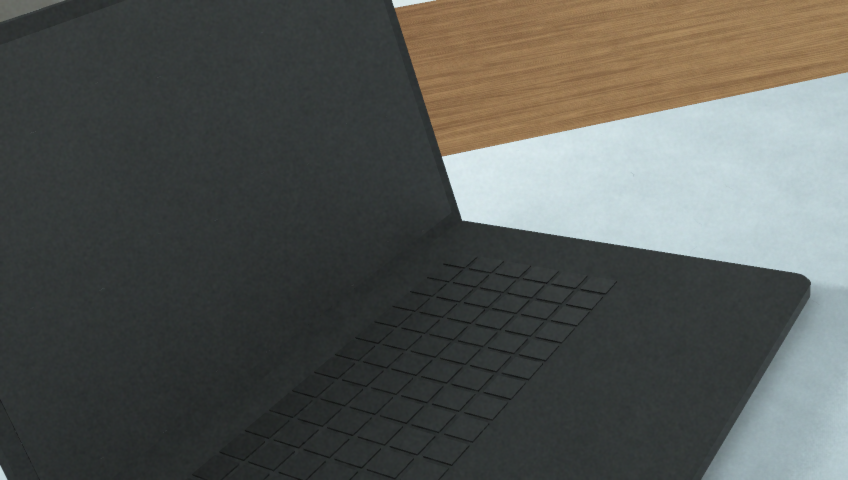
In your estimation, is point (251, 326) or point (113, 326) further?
point (251, 326)

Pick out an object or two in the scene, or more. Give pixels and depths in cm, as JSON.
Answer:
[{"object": "laptop", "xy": [320, 273], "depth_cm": 62.4}]

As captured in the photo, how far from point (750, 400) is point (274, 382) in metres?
0.247

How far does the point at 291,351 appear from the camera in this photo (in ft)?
1.978

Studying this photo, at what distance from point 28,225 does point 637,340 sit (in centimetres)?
31.0

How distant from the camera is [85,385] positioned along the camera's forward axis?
0.496 meters

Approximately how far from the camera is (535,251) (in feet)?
2.233

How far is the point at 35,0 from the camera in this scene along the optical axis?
99.43 inches

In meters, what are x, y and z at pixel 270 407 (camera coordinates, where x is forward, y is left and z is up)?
(0.558, 0.080, -0.087)

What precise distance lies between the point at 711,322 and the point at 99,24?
34.9cm

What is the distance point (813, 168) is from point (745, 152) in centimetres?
5.7

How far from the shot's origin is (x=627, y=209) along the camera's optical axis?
2.452 ft

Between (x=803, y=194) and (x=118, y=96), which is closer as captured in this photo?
(x=118, y=96)

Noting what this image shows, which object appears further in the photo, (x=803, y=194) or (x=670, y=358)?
(x=803, y=194)

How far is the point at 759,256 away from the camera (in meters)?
0.664

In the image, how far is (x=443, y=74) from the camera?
4172 millimetres

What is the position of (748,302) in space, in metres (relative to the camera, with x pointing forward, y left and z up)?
(0.594, -0.179, -0.034)

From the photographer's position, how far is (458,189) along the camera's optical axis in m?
0.815
